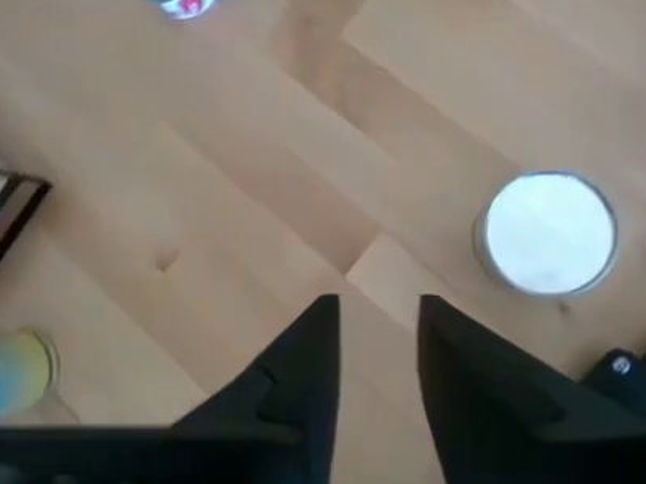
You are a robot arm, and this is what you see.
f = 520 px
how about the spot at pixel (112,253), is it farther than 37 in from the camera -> nope
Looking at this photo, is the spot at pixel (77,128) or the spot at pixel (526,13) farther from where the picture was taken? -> the spot at pixel (77,128)
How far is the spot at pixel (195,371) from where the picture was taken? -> about 16.7 in
